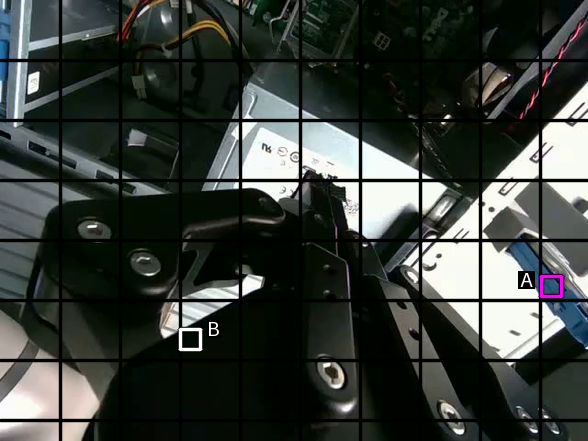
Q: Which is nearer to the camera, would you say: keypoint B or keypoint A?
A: keypoint B
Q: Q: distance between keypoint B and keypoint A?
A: 34.6 cm
